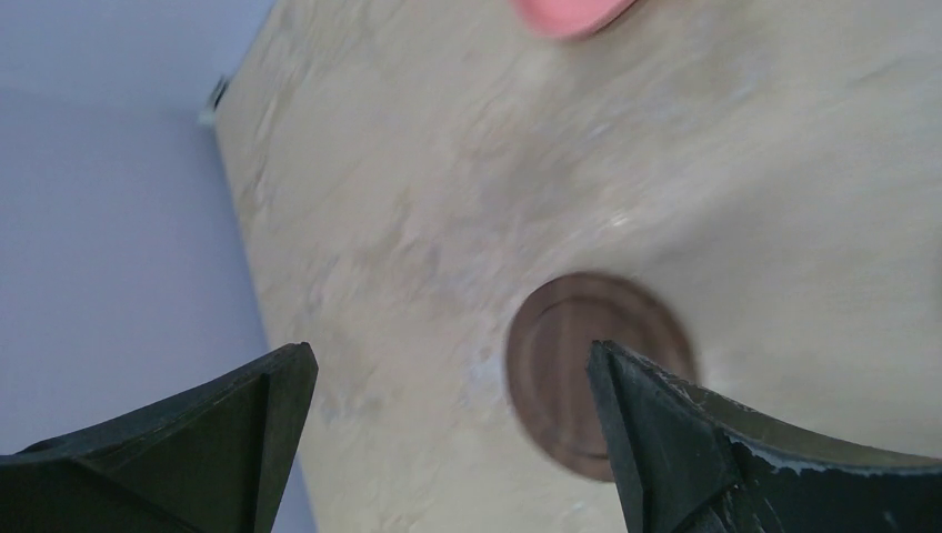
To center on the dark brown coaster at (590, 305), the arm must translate right.
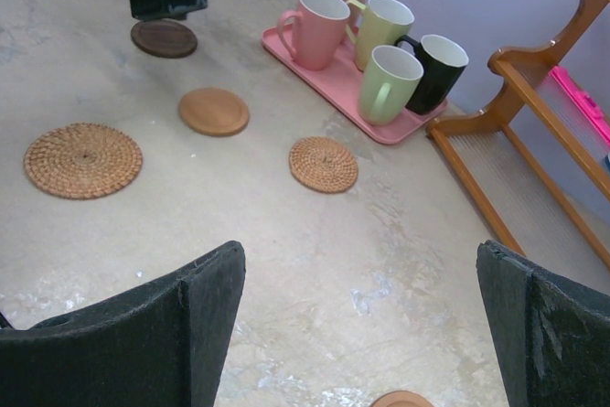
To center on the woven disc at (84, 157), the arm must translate left.
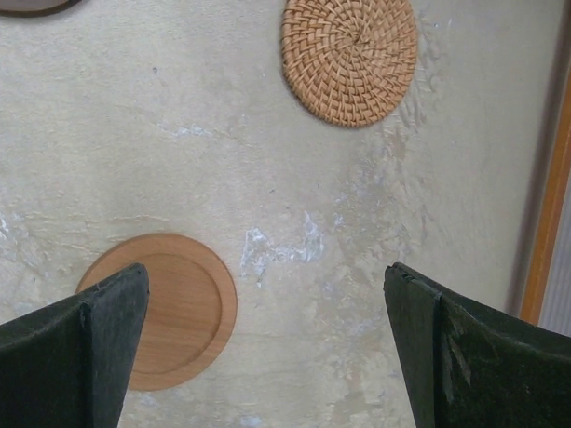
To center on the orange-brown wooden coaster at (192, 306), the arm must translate left.
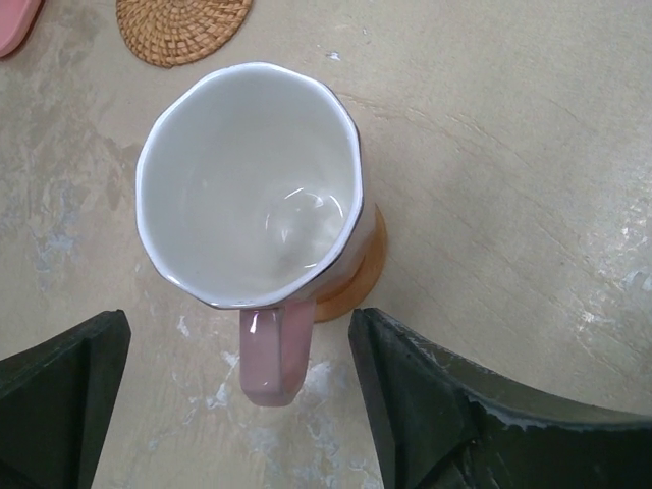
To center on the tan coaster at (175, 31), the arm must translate left.
